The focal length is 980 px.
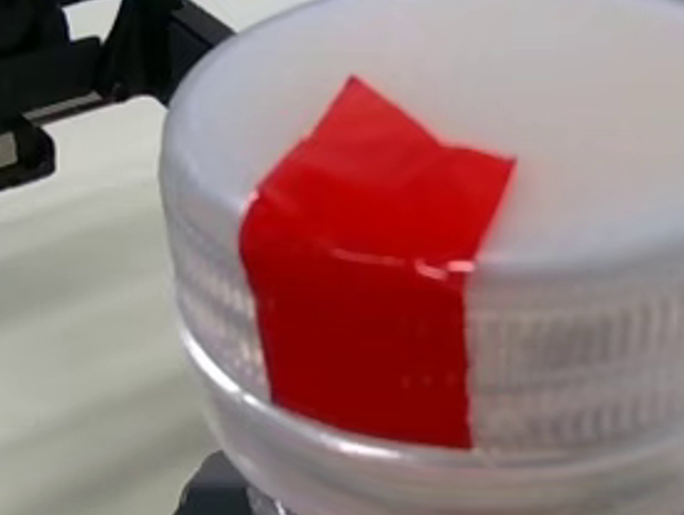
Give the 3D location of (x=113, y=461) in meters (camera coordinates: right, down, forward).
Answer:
(-0.070, 0.063, 0.299)

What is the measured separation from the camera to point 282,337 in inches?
2.13

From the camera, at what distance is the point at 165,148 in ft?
0.204

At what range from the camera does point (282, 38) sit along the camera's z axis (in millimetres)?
71

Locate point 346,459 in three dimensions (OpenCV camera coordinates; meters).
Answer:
(0.000, 0.011, 0.055)

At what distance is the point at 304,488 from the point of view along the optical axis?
0.188 feet

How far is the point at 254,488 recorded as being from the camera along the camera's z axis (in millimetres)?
64

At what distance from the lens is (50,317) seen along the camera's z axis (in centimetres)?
36.1

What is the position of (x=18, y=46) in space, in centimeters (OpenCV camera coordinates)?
(-6.2, -4.0, 19.4)

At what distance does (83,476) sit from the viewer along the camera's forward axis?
29.4cm

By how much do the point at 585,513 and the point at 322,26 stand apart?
3.9 cm

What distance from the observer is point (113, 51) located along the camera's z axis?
0.685ft

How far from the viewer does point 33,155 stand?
0.214 meters
